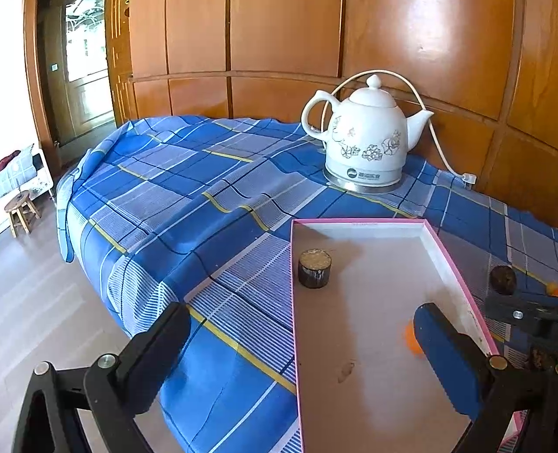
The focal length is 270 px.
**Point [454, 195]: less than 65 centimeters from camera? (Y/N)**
Y

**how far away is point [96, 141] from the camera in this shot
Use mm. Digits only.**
3122

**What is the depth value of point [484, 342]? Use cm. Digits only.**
18.7

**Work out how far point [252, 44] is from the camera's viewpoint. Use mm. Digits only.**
641

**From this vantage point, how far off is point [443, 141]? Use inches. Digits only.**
19.2

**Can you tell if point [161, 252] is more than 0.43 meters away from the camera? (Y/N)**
N

